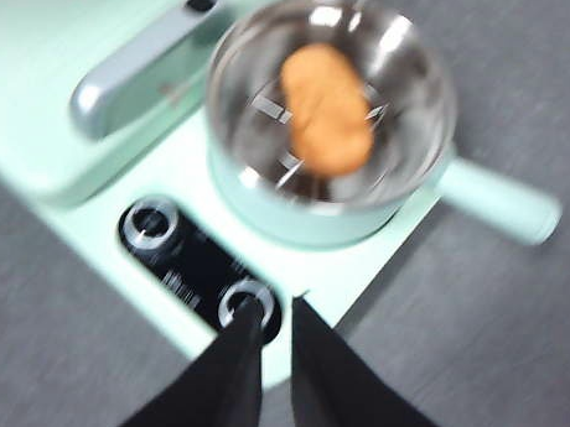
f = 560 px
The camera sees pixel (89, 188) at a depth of 38.3 centimeters.
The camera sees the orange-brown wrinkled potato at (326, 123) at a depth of 33.9 centimeters.
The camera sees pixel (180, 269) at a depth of 37.9 centimeters.
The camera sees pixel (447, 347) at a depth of 44.0 centimeters.
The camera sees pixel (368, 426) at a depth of 7.5 centimeters.
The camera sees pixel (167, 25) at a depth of 36.5 centimeters.
